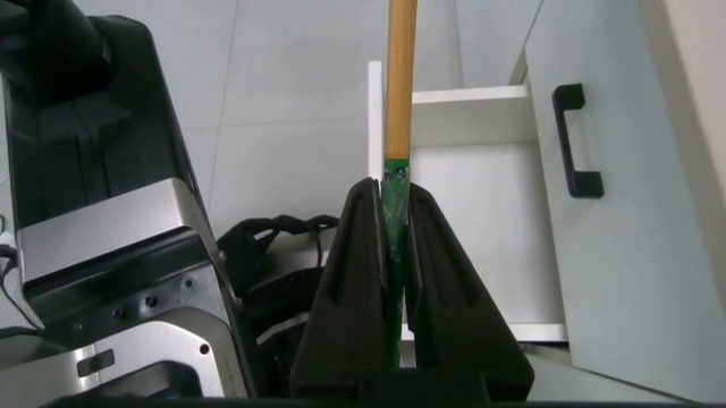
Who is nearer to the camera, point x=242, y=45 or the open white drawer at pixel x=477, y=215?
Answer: The open white drawer at pixel x=477, y=215.
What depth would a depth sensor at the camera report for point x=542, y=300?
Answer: Around 20.9 inches.
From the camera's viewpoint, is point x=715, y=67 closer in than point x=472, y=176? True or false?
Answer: True.
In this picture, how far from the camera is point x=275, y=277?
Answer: Around 31.4 inches.
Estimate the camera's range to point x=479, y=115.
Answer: Around 21.4 inches.
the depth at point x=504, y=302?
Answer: Around 20.8 inches.
